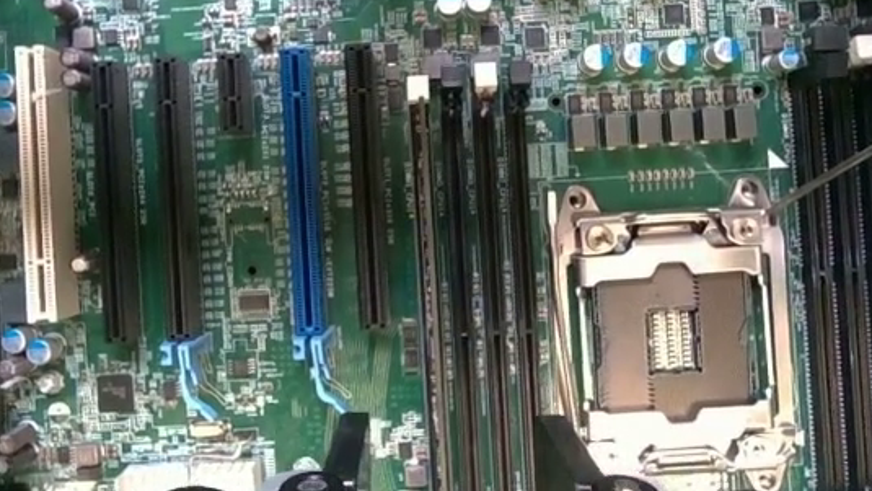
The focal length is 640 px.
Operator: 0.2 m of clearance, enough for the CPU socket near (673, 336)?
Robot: Yes.
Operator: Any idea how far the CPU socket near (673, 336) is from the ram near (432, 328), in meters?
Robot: Approx. 0.078 m.
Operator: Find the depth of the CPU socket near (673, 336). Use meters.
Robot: Approx. 0.206 m.
